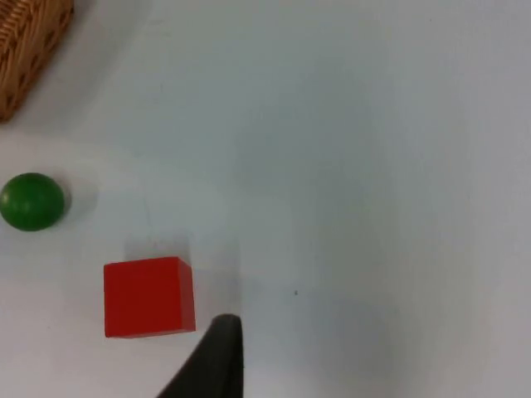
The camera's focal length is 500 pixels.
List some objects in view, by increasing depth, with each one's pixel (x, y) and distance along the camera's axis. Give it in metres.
red cube: [150, 297], 0.329 m
green ball: [31, 201], 0.366 m

